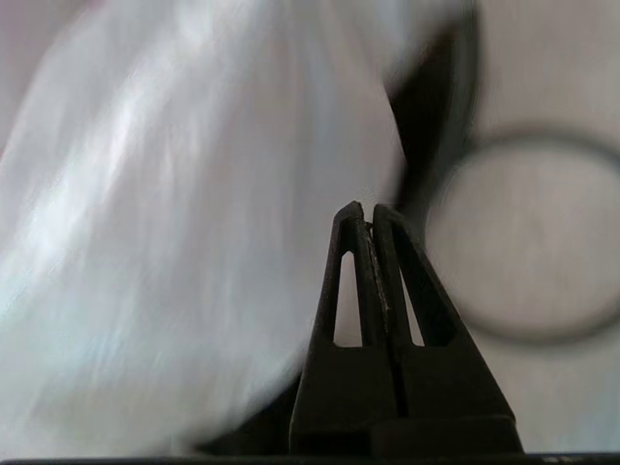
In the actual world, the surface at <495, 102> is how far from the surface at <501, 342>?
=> About 28.2 centimetres.
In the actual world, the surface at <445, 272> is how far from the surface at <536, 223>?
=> About 11.5 centimetres.
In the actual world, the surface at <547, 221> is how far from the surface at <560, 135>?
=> About 8.8 centimetres.
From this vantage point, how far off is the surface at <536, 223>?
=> The surface at <536, 223> sits about 41.1 centimetres away.
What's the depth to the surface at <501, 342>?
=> I'd estimate 48.3 centimetres.
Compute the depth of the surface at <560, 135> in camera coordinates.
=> 37.0 centimetres.
